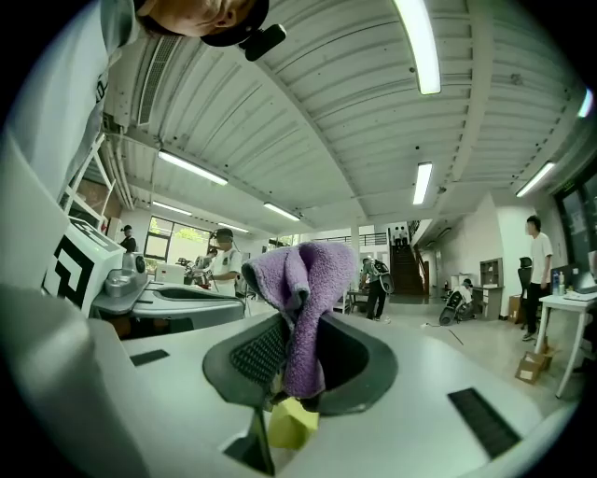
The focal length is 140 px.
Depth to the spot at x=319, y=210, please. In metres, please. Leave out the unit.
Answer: 4.447
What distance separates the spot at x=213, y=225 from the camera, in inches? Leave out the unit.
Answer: 207.6
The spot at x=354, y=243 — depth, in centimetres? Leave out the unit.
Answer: 471.4
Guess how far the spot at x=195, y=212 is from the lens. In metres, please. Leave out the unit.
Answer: 4.216
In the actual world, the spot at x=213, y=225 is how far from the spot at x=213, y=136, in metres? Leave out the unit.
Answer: 4.223
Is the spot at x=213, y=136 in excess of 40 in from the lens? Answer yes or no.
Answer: yes
